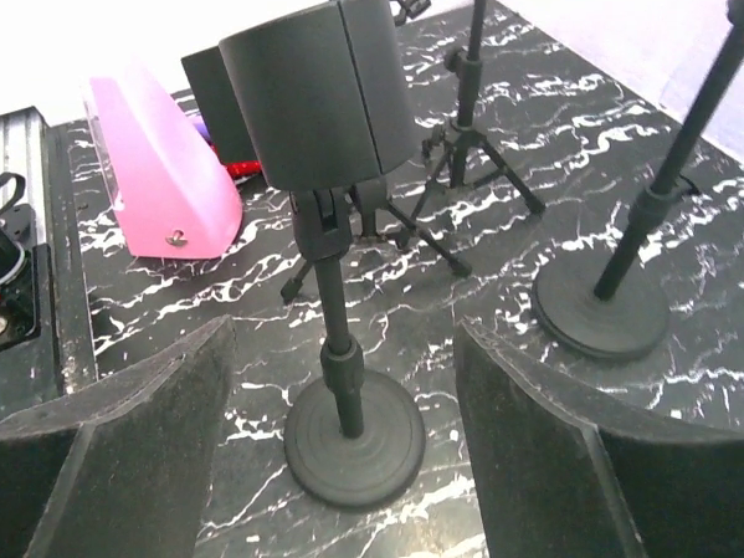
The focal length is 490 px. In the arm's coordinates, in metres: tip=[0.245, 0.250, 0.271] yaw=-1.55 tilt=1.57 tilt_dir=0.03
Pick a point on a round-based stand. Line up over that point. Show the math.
Round-based stand: pixel (362, 474)
Where the gripper would land: (368, 527)
Offset right in the picture ≈ -0.004 m
Offset up in the picture ≈ 0.034 m
Picture right, in the arm's axes = (cos(yaw), sin(yaw)) = (cos(-1.55), sin(-1.55)) = (0.021, -1.000)
Picture up, in the arm's axes = (-sin(yaw), cos(yaw)) = (1.000, 0.021)
Move = offset right × picture right + offset up × picture up = -0.004 × (0.021, -1.000) + 0.034 × (1.000, 0.021) = (0.034, 0.005) m
Target = tip + move = (0.245, 0.250) + (0.034, 0.005) = (0.279, 0.255) m
Distance to move = √(0.034² + 0.005²) = 0.034 m
Lined up before the move (within 0.02 m)? 0.034 ≥ 0.02, so no
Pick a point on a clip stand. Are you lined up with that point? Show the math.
Clip stand: pixel (607, 316)
Where the gripper would land: (368, 527)
Offset right in the picture ≈ 0.207 m
Offset up in the picture ≈ 0.155 m
Picture right, in the arm's axes = (cos(yaw), sin(yaw)) = (cos(-1.55), sin(-1.55)) = (0.021, -1.000)
Picture up, in the arm's axes = (-sin(yaw), cos(yaw)) = (1.000, 0.021)
Move = offset right × picture right + offset up × picture up = 0.207 × (0.021, -1.000) + 0.155 × (1.000, 0.021) = (0.159, -0.204) m
Target = tip + move = (0.245, 0.250) + (0.159, -0.204) = (0.404, 0.046) m
Distance to move = √(0.159² + (-0.204)²) = 0.259 m
Lined up (within 0.02 m)? 0.259 ≥ 0.02, so no
